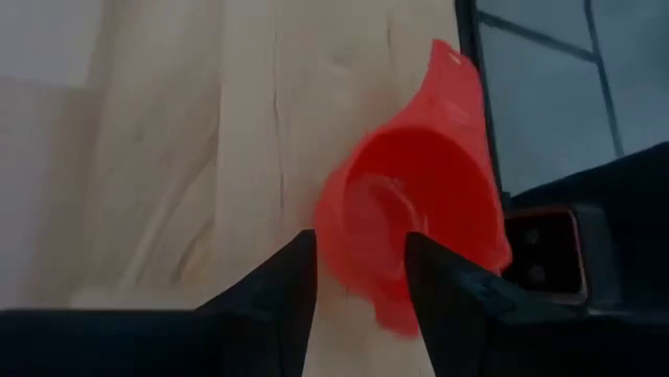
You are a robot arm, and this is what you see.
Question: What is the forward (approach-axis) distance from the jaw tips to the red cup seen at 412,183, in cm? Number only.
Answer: 6.0

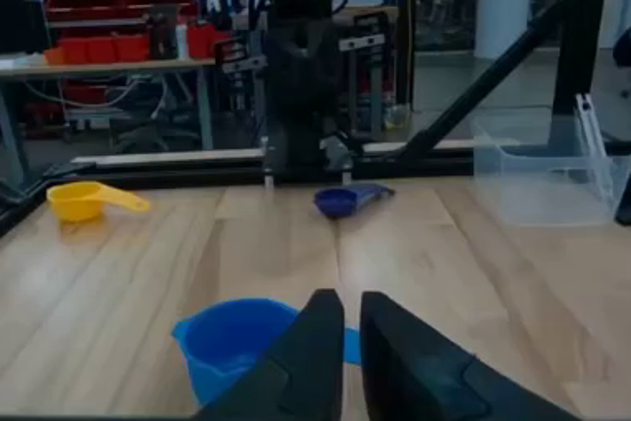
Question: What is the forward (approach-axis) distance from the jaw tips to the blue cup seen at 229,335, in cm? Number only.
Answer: 23.5

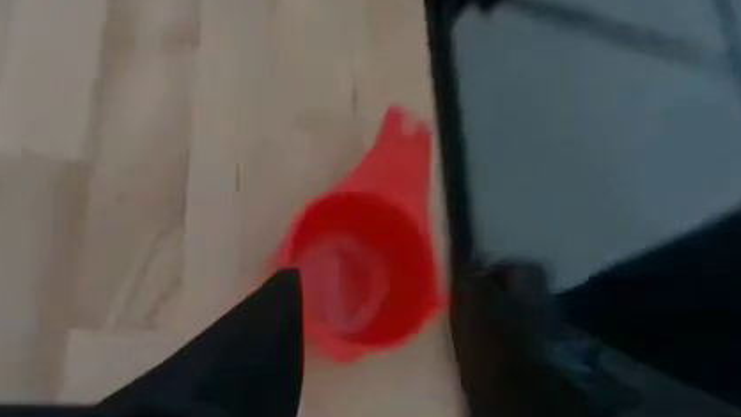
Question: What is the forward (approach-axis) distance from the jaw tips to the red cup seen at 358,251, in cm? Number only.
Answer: 17.5

